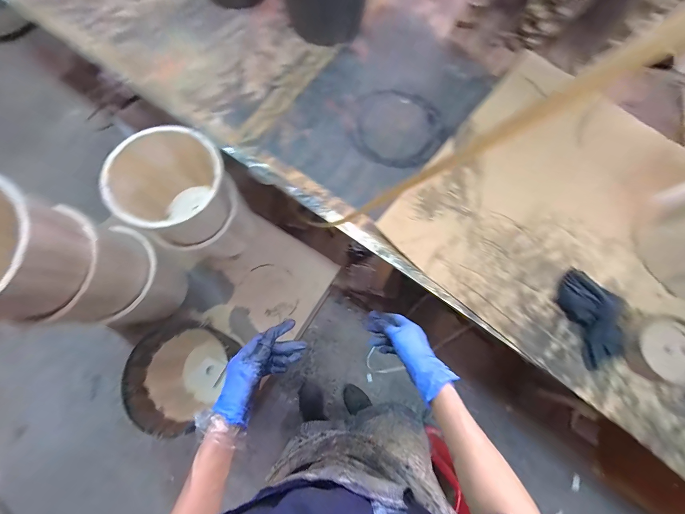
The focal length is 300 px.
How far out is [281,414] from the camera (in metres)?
1.135

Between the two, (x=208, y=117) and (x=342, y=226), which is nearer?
(x=342, y=226)

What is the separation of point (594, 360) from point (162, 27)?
1147mm

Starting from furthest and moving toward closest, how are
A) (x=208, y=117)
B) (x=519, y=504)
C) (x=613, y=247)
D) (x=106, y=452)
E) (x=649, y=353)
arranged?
(x=106, y=452), (x=208, y=117), (x=613, y=247), (x=649, y=353), (x=519, y=504)

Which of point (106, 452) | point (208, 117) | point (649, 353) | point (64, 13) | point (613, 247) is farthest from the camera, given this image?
point (106, 452)

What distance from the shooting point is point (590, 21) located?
2.309 ft

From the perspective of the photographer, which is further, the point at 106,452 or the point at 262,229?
the point at 106,452

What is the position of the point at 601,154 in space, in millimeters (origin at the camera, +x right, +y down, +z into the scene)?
(512, -202, 593)

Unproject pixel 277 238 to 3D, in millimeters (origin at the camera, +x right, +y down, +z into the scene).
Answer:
(-193, -55, 884)

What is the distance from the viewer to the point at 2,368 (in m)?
1.138

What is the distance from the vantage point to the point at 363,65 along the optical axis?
643 millimetres

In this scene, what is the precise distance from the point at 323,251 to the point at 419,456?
929 mm

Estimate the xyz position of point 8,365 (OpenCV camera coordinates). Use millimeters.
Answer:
(-1285, 416, 1147)

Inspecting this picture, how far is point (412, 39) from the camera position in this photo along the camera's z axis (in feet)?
2.173

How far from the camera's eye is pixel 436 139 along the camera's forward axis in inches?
24.16

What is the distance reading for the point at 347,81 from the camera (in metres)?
0.629

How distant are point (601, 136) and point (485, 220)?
0.298 metres

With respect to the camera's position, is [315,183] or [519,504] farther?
[315,183]

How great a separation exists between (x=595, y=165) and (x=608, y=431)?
101.3 cm

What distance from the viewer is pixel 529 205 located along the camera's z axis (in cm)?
57.9

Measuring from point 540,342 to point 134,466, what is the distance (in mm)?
1388

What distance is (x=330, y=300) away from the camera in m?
1.246

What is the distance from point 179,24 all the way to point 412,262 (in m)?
0.779
